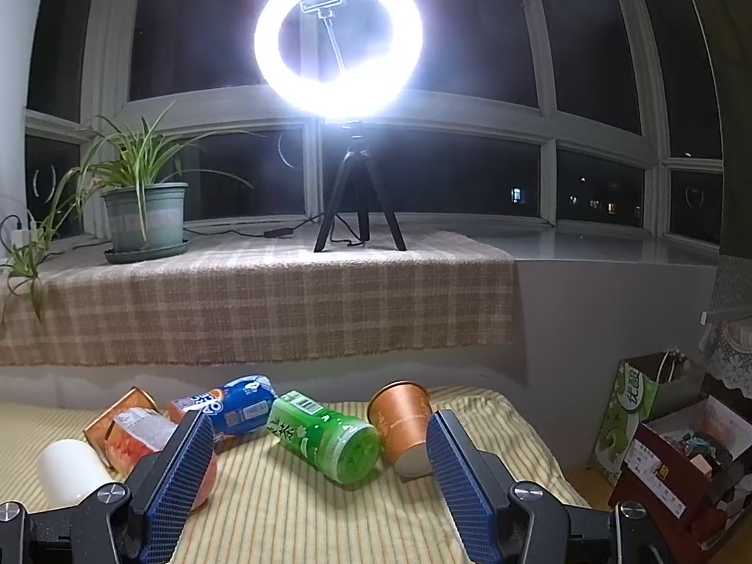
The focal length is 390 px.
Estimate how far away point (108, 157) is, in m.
1.057
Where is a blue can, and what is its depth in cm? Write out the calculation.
Position in the image: (233, 406)
Edges: (220, 387), (236, 434)
Span in the image = √((236 − 220)² + (434 − 387)²) = 50 px
Real span ≈ 5.6 cm
Depth = focal length × real span ÷ span in the image = 390 × 5.6 ÷ 50 = 43.7 cm
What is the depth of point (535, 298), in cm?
51.6
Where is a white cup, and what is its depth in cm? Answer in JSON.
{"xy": [66, 471], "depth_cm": 25.7}
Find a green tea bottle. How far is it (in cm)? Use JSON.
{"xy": [329, 439], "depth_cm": 34.3}
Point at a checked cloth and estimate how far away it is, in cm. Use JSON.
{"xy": [233, 307], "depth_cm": 48.1}
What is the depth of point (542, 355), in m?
0.552
